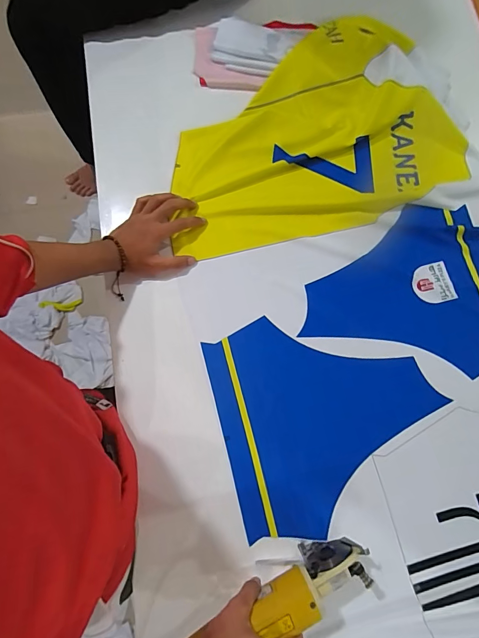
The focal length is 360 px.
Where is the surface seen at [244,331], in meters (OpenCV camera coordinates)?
(0.009, 0.019, 0.575)

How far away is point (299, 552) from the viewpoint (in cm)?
50.5

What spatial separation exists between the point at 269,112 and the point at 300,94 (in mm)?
63

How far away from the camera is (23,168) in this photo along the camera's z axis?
5.005 ft

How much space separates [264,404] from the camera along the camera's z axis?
57.8 cm

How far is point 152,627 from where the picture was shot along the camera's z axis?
1.641 ft

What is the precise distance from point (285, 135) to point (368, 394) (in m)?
0.460

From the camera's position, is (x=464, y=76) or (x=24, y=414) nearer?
(x=24, y=414)

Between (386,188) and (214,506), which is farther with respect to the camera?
(386,188)

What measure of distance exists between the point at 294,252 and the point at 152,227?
23.3cm

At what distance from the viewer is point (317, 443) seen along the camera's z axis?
22.07 inches

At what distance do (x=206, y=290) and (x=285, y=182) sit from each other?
231 mm

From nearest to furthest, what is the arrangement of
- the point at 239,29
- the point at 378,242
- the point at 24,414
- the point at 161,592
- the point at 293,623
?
the point at 24,414 → the point at 293,623 → the point at 161,592 → the point at 378,242 → the point at 239,29

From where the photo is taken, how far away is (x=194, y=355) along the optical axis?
577mm

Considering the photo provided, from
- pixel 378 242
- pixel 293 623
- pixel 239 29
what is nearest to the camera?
pixel 293 623

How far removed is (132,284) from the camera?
0.597 m

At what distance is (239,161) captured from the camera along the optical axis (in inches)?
24.37

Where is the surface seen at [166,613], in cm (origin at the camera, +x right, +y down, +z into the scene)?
(-10.1, 40.8, 50.5)

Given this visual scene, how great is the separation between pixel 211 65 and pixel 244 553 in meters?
0.824

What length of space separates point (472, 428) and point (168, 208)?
0.588m

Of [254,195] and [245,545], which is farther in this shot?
[254,195]

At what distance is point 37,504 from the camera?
0.292 metres

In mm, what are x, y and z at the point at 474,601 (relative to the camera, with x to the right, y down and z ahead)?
(331, 397, 497)
